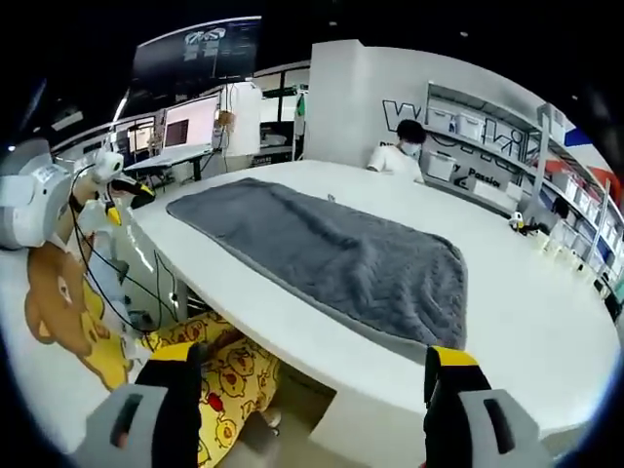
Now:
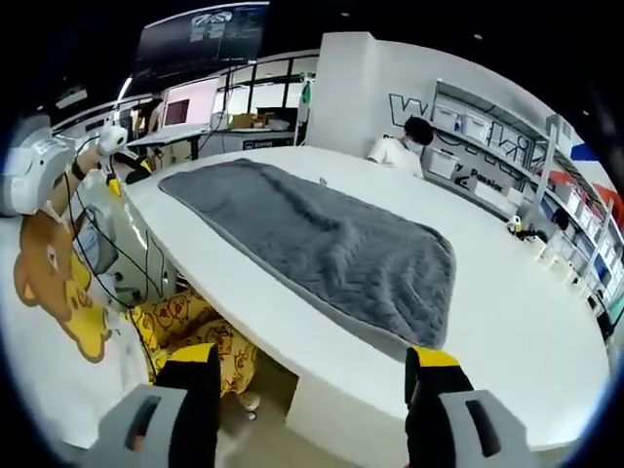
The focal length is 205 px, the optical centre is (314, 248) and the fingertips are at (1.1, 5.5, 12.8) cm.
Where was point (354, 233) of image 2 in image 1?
[372, 250]
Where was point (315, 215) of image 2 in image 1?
[333, 235]
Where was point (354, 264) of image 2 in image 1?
[376, 281]
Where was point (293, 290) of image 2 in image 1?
[324, 311]
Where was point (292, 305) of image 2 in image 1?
[326, 327]
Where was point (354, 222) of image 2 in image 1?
[370, 239]
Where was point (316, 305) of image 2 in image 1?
[348, 325]
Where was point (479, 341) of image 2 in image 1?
[494, 341]
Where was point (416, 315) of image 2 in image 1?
[438, 323]
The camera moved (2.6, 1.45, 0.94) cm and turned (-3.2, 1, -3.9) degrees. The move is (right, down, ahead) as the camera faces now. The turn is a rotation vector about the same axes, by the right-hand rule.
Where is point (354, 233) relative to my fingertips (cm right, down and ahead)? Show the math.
Match in image 1: (372, 250)
Lens distortion: too large to triangulate
Depth by eye ≈ 31.8 cm
Right of the camera = (x - centre x) * depth / focal length = (354 - 314) * 31.8 / 205 = 6.2 cm
Down from the camera = (y - centre y) * depth / focal length = (233 - 248) * 31.8 / 205 = -2.3 cm
From the fingertips = (right, down, depth) - fingertips = (6.2, -2.3, 31.8) - (1.1, 5.5, 12.8) = (5.1, -7.8, 19.0) cm
If I closed now, would that point be between the fingertips? no
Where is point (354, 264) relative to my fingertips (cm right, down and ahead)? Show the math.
Match in image 1: (376, 281)
Lens distortion: too large to triangulate
Depth by eye ≈ 25.8 cm
Right of the camera = (x - centre x) * depth / focal length = (354 - 314) * 25.8 / 205 = 5.0 cm
Down from the camera = (y - centre y) * depth / focal length = (264 - 248) * 25.8 / 205 = 2.0 cm
From the fingertips = (right, down, depth) - fingertips = (5.0, 2.0, 25.8) - (1.1, 5.5, 12.8) = (3.9, -3.5, 13.0) cm
If I closed now, would that point be between the fingertips? no
